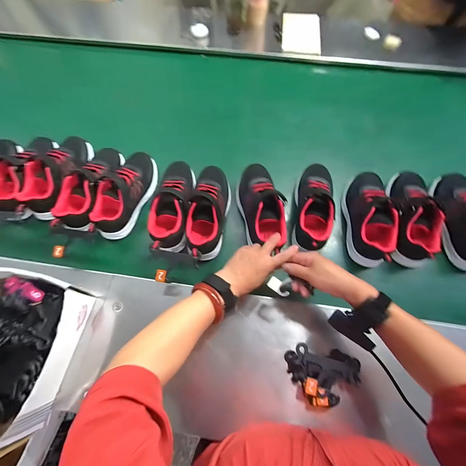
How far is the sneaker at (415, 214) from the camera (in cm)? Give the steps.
Edge pixels: (410, 171), (417, 267)
True size across the line of sight ≈ 21.1 cm
Size in pixels = sqrt((417 - 410)^2 + (267 - 171)^2) = 96 px
Focal length ≈ 230 px
Depth = focal length * true size / size in pixels = 230 * 21.1 / 96 = 50.6 cm
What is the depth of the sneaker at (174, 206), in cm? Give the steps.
Edge pixels: (177, 161), (163, 251)
True size across the line of sight ≈ 20.5 cm
Size in pixels = sqrt((177 - 163)^2 + (251 - 161)^2) = 91 px
Depth = focal length * true size / size in pixels = 230 * 20.5 / 91 = 51.8 cm
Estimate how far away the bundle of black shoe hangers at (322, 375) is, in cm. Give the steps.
Edge pixels: (287, 372), (360, 372)
True size across the line of sight ≈ 12.8 cm
Size in pixels = 360 - 287 = 73 px
Depth = focal length * true size / size in pixels = 230 * 12.8 / 73 = 40.3 cm
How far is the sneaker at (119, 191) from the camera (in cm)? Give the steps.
Edge pixels: (148, 154), (101, 236)
True size across the line of sight ≈ 22.2 cm
Size in pixels = sqrt((148 - 101)^2 + (236 - 154)^2) = 95 px
Depth = focal length * true size / size in pixels = 230 * 22.2 / 95 = 53.7 cm
